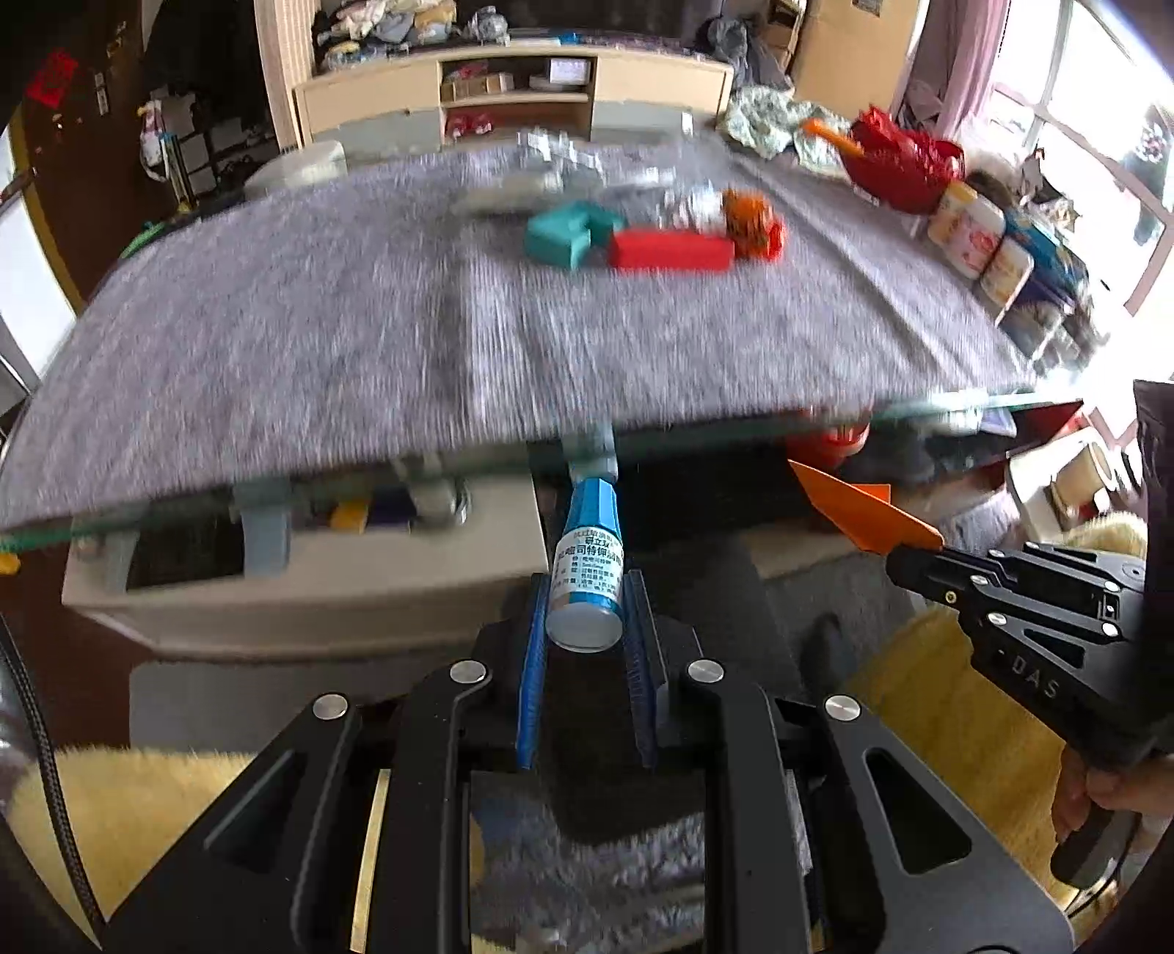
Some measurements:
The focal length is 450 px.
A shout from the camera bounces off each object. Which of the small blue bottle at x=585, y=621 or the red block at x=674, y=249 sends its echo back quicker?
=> the small blue bottle
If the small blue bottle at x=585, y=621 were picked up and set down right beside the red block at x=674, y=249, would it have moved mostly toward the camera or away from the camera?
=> away from the camera
